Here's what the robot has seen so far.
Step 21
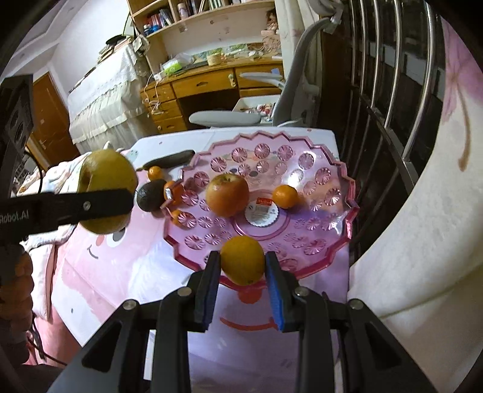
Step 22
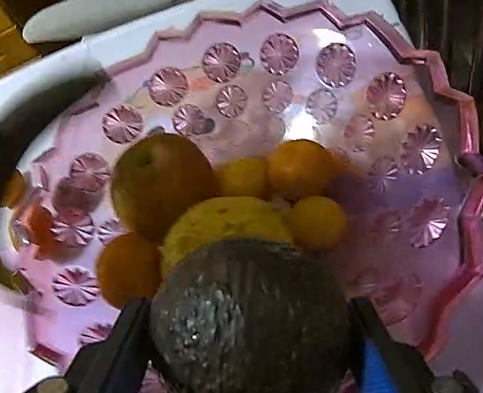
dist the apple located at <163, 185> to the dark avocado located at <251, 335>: 6.2 inches.
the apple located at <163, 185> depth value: 9.4 inches.
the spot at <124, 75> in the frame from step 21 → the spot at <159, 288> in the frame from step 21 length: 67.8 inches.
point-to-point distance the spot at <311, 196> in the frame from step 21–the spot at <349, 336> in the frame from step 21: 9.9 inches.
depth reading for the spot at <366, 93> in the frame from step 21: 15.6 inches.
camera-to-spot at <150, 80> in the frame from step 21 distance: 48.8 inches.
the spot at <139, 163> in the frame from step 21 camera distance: 19.2 inches.
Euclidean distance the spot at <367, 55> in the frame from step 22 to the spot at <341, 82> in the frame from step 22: 1.0 inches.
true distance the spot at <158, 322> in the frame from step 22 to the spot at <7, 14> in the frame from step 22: 56.8 inches.
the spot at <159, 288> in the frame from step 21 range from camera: 10.1 inches.
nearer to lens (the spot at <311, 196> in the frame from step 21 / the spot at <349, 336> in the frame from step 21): The spot at <349, 336> in the frame from step 21.
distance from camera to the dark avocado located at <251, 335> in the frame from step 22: 3.7 inches.
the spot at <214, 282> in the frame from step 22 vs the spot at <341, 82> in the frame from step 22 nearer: The spot at <214, 282> in the frame from step 22.
